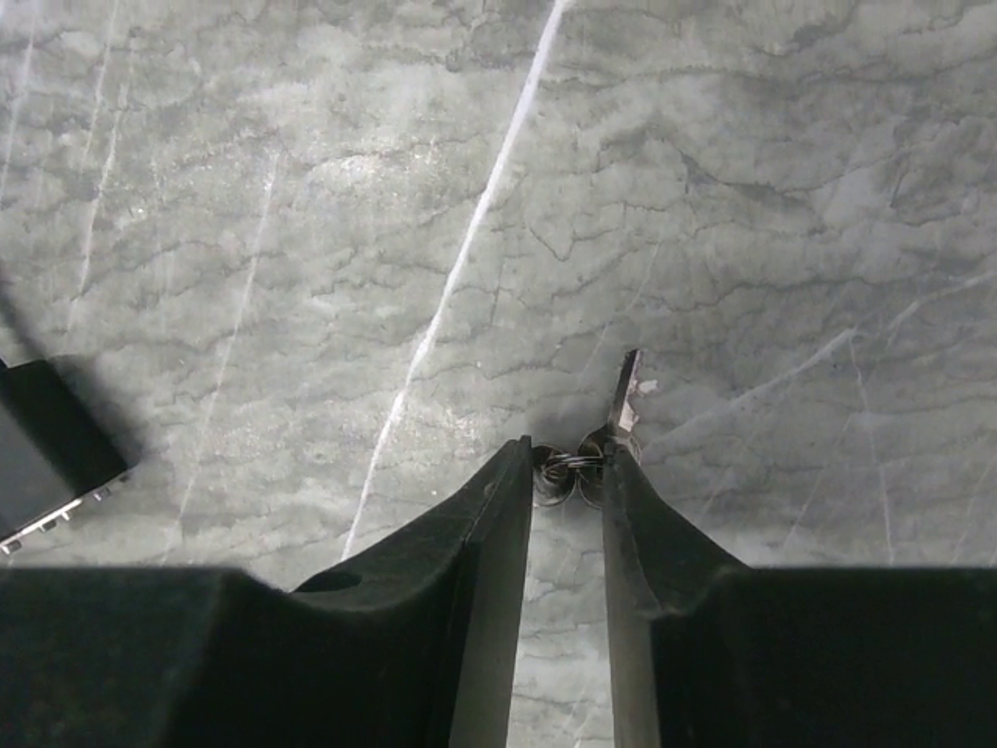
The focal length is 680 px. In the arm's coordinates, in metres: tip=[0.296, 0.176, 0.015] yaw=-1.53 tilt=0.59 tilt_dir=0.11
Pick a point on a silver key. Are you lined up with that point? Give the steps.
Silver key: at (630, 387)
Where the gripper would land: (566, 444)
Offset right in the picture ≈ 0.015 m
Offset up in the picture ≈ 0.013 m
Picture right, in the arm's axes = (cos(yaw), sin(yaw)) = (cos(-1.53), sin(-1.53)) = (0.041, -0.999)
Picture up, in the arm's axes = (-sin(yaw), cos(yaw)) = (0.999, 0.041)
Move = offset right · picture right + offset up · picture up = 0.015 · (0.041, -0.999) + 0.013 · (0.999, 0.041) = (0.014, -0.014) m
New position = tip + move = (0.296, 0.176) + (0.014, -0.014) = (0.310, 0.162) m
Length of the move = √(0.014² + (-0.014)²) = 0.01980 m
Lined up (within 0.02 m)? 0.01980 < 0.02, so yes
